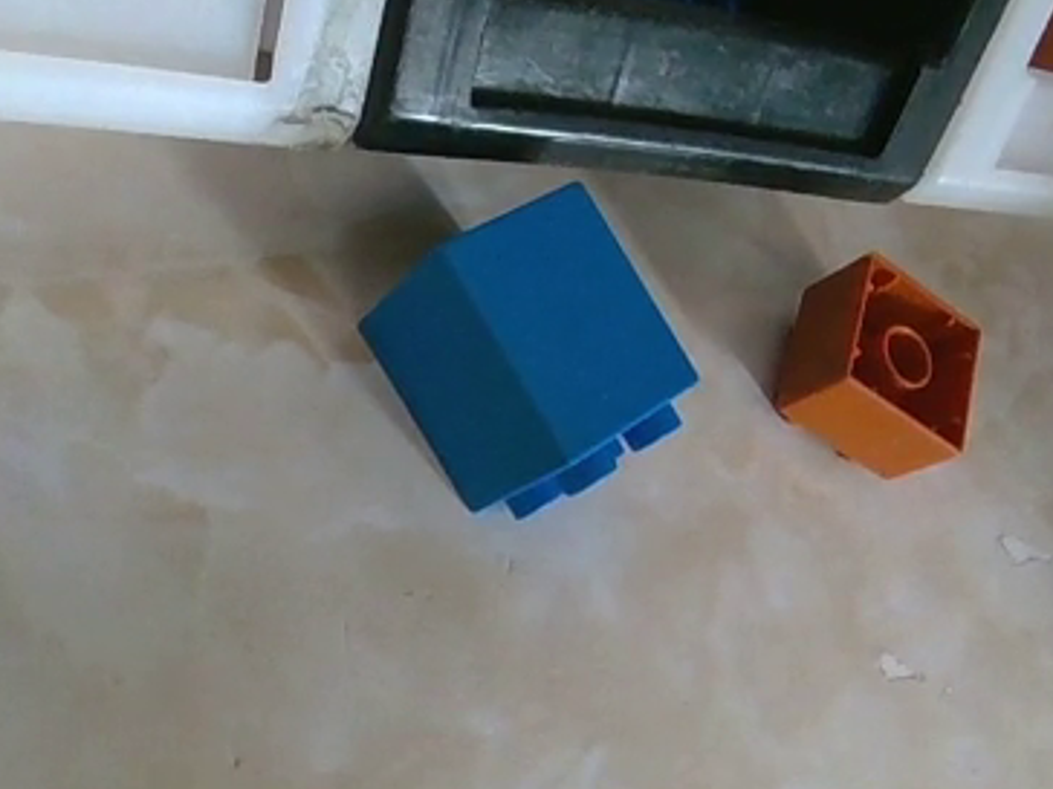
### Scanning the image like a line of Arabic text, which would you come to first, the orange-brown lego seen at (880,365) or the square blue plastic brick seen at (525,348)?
the orange-brown lego

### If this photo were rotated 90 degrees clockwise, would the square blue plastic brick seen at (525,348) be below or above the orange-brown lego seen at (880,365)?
above

